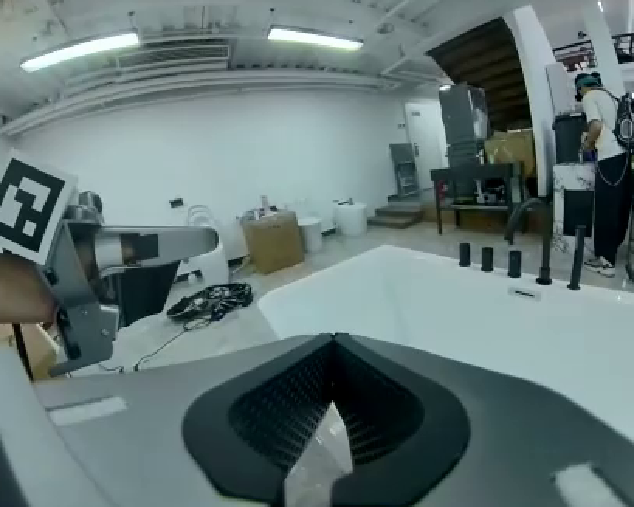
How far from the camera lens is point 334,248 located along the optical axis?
10.351 feet

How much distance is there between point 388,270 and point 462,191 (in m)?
2.404

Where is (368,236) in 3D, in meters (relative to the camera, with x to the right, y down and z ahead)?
(0.752, -0.246, 3.388)

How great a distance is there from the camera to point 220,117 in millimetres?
2807

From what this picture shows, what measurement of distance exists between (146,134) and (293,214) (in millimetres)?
2236

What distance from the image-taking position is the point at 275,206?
131.24 inches

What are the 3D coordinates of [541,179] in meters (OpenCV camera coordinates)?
(2.552, -0.774, 1.895)

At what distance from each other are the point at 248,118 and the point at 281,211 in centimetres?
143.6

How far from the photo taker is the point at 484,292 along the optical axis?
0.715 metres

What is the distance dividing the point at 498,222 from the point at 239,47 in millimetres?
3879

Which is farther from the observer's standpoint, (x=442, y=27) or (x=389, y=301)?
(x=442, y=27)

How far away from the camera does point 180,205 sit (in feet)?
9.346

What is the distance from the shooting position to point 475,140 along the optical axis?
2429mm

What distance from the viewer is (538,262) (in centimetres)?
153.4

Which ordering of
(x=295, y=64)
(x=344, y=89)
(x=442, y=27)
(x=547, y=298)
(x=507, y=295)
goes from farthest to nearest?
(x=344, y=89) → (x=295, y=64) → (x=442, y=27) → (x=507, y=295) → (x=547, y=298)

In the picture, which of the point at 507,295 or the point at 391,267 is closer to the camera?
the point at 507,295

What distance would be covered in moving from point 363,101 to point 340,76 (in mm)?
891

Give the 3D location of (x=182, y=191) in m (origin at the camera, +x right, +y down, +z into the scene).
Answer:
(-1.791, -0.773, 2.825)

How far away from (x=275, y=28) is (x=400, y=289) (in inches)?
96.14

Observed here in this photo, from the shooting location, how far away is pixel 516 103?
2.545m

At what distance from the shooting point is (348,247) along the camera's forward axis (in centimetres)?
312.0

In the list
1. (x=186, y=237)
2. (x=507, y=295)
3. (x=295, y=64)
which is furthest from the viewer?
(x=295, y=64)

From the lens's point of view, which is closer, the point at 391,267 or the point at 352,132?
the point at 391,267
